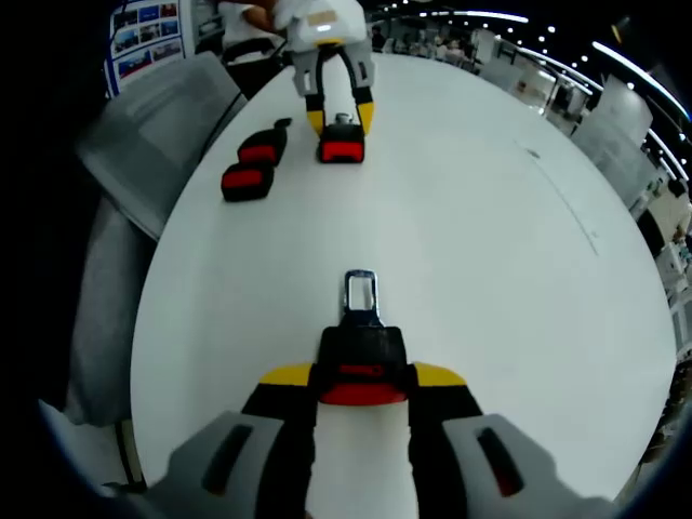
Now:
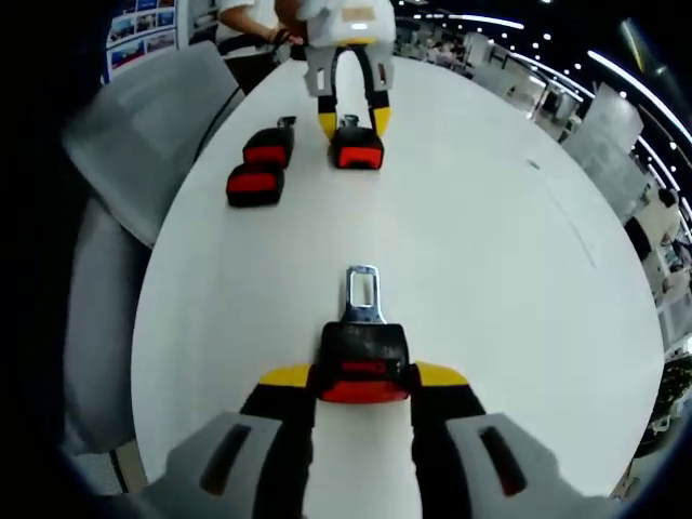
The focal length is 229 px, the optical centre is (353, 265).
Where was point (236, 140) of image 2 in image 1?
[234, 142]
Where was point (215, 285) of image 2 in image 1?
[208, 271]
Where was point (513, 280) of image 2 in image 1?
[501, 266]
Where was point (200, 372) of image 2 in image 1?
[189, 346]
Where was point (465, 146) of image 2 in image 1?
[459, 137]
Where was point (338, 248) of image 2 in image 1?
[318, 235]
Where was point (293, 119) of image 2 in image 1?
[289, 120]
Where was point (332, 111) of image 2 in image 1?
[319, 110]
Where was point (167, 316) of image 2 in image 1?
[166, 298]
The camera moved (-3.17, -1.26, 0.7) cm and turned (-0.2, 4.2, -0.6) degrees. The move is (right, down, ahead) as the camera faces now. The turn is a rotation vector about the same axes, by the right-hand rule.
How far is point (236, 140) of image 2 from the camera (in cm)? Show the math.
Same point in image 1: (234, 142)
Lens distortion: too large to triangulate
Depth ≈ 26.7 cm
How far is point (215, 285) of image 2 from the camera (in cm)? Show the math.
Same point in image 1: (208, 271)
Lens distortion: too large to triangulate
Depth ≈ 15.4 cm
